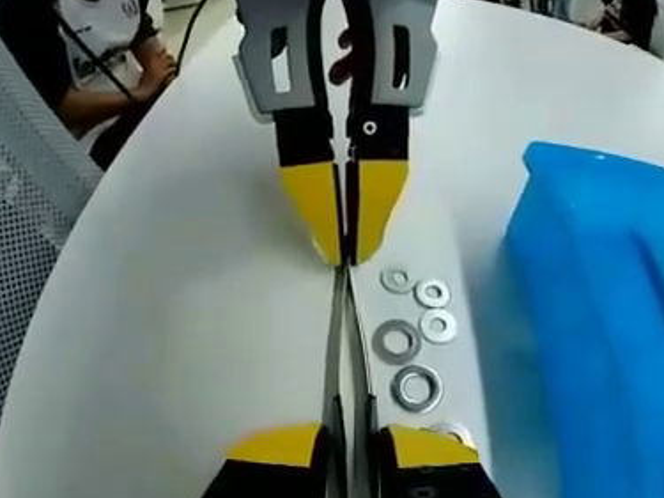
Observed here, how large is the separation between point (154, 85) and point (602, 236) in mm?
840

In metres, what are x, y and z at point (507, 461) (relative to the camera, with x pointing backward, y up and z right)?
(-0.111, -0.078, 0.063)

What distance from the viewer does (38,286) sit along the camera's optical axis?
184 millimetres

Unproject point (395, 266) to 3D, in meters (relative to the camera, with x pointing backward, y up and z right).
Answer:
(-0.168, -0.008, 0.029)

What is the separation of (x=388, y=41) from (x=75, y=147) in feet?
0.69

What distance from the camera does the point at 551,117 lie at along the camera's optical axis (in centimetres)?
26.7

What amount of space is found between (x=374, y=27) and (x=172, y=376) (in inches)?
6.21

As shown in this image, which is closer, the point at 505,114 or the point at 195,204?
the point at 195,204

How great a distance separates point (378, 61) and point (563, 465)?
171 mm

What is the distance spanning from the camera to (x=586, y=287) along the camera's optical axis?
10.4 centimetres

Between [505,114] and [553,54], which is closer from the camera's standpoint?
[505,114]

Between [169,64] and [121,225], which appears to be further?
[169,64]

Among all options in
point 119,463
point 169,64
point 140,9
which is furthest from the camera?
point 169,64

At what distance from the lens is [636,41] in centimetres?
129.8

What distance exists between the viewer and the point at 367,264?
16.9cm

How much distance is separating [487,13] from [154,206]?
1.943ft

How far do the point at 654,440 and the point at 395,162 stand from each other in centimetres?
17.1

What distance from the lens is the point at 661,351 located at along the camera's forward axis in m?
0.13

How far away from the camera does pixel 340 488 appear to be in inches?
4.25

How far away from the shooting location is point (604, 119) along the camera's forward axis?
278mm

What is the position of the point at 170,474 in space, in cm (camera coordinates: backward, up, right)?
(-10.9, -8.0, -6.0)

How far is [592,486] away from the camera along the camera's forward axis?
82mm

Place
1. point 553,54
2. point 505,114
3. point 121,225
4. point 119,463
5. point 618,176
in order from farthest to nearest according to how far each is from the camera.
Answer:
point 553,54 > point 505,114 > point 121,225 > point 618,176 > point 119,463
